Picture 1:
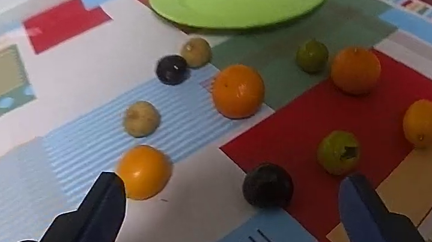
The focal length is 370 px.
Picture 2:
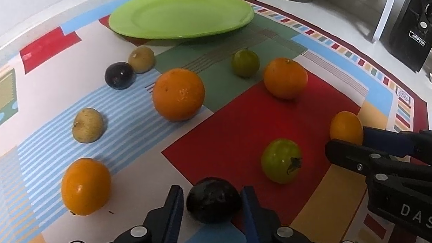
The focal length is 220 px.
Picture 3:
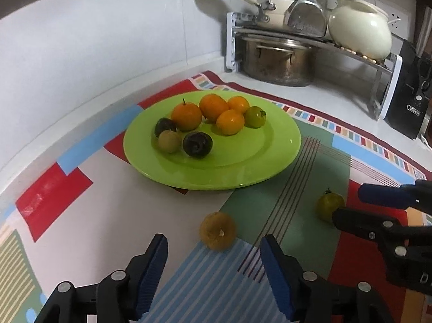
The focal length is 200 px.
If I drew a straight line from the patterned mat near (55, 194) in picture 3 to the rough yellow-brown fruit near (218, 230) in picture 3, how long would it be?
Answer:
About 0.205 meters.
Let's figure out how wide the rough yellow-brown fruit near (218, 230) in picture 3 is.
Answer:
About 0.029 meters.
